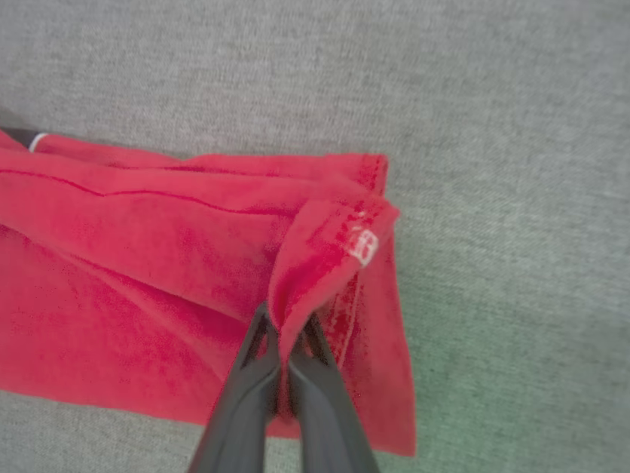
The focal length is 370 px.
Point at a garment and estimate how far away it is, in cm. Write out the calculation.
Pixel: (55, 272)
Endpoints: (66, 401), (123, 148)
Apparent size = sqrt((123 - 66)^2 + (401 - 148)^2) = 259 px
Physical size ≈ 10.4 cm
Depth = focal length * physical size / apparent size = 370 * 10.4 / 259 = 14.9 cm
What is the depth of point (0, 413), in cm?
16.5
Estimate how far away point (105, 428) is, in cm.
15.1
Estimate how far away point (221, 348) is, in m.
0.128
